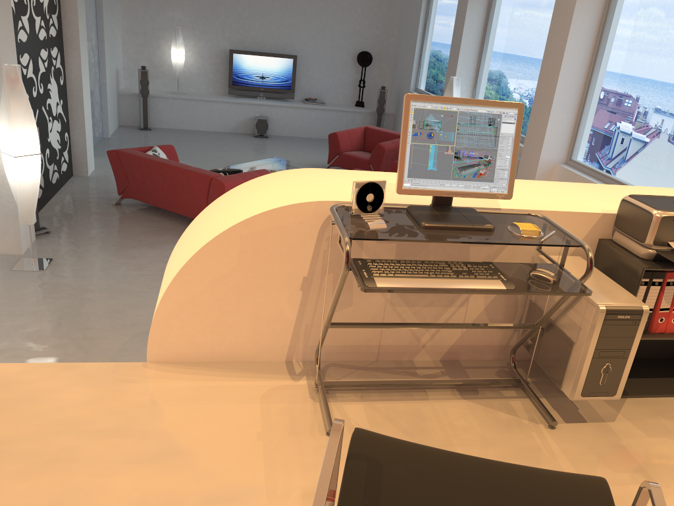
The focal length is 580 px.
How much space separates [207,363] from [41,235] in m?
4.44

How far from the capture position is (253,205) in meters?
2.38

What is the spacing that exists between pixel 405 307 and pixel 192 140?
917 cm

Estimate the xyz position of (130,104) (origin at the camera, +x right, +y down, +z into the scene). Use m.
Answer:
(-4.01, -2.89, 11.35)

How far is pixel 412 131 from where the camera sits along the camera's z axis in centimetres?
209

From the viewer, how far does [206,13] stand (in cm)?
1149

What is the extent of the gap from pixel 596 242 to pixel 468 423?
0.99 meters

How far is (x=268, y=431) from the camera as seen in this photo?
2110 mm

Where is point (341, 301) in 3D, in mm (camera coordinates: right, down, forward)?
(21, 205, 2475)

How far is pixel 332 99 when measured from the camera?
12.5m

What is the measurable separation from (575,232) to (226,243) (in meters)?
1.49

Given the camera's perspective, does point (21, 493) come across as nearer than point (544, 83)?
Yes

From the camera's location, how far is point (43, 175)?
6.78 meters

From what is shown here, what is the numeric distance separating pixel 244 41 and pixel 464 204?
10498 millimetres

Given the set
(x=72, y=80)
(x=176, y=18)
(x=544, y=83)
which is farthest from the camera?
(x=176, y=18)

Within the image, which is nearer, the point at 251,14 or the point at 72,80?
the point at 72,80

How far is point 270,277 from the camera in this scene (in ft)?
7.80

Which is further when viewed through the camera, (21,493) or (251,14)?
(251,14)

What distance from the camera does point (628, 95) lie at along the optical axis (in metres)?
5.25

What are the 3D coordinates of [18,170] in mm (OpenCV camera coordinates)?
(-2696, -700, 4945)

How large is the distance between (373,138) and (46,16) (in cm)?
498

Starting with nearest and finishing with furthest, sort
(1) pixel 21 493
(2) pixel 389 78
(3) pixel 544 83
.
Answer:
(1) pixel 21 493
(3) pixel 544 83
(2) pixel 389 78

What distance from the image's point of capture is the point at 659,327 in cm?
246
